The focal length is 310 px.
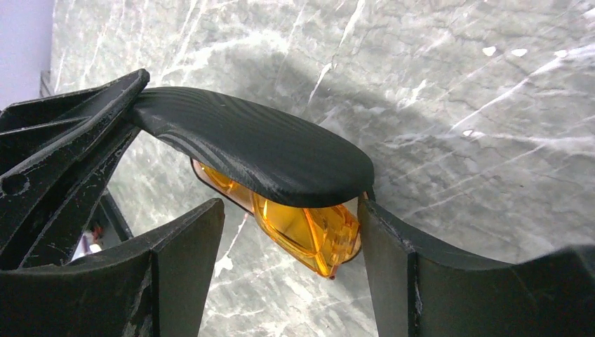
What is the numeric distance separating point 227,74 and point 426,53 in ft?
0.49

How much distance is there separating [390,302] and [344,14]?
0.481 ft

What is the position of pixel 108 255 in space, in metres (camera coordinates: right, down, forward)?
(-0.050, 0.023, 0.078)

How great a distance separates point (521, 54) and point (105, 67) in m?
0.43

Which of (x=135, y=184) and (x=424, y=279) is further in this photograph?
(x=135, y=184)

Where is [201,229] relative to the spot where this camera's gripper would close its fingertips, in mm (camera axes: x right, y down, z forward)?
(-33, 5, -33)

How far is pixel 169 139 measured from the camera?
0.14 meters

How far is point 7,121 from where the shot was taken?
0.16 metres

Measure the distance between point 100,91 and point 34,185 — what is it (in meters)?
0.06

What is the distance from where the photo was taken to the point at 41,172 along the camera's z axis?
0.449ft

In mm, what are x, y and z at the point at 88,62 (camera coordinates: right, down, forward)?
(-294, -142, 412)

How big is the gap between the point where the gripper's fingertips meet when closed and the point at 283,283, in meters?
0.10

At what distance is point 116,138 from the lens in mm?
160

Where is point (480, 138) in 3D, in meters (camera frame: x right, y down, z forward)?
(0.079, -0.013, 0.135)

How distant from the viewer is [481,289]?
0.157 ft

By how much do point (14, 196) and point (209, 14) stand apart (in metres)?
0.18

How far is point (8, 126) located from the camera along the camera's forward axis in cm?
16.1

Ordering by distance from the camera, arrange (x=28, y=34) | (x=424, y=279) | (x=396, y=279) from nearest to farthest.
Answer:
1. (x=424, y=279)
2. (x=396, y=279)
3. (x=28, y=34)

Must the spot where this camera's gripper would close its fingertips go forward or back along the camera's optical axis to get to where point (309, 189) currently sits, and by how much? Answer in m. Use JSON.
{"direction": "back", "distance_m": 0.036}

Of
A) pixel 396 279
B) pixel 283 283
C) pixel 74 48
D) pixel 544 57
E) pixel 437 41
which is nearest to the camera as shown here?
pixel 396 279

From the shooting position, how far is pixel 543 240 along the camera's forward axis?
0.410ft

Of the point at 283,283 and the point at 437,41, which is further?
the point at 283,283

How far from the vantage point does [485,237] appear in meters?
0.14

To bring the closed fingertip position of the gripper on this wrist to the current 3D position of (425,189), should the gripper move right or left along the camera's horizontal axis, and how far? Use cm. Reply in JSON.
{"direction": "right", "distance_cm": 6.7}

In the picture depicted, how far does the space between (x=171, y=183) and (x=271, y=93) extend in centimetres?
16.4

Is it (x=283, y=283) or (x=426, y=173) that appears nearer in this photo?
(x=426, y=173)

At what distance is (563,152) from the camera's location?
0.386 ft
